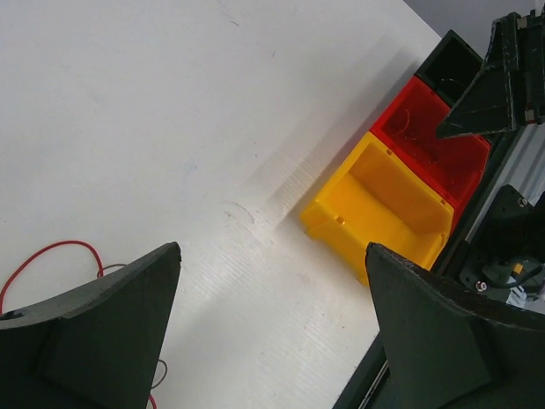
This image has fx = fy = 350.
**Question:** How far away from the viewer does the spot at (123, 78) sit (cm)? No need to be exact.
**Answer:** 42 centimeters

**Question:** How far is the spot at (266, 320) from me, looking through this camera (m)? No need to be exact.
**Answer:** 0.38 meters

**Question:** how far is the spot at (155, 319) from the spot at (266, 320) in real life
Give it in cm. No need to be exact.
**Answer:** 28 centimeters

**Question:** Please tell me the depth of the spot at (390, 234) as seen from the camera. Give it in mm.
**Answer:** 460 millimeters

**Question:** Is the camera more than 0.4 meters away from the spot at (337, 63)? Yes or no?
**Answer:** Yes

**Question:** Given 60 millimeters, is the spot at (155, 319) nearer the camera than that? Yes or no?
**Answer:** No

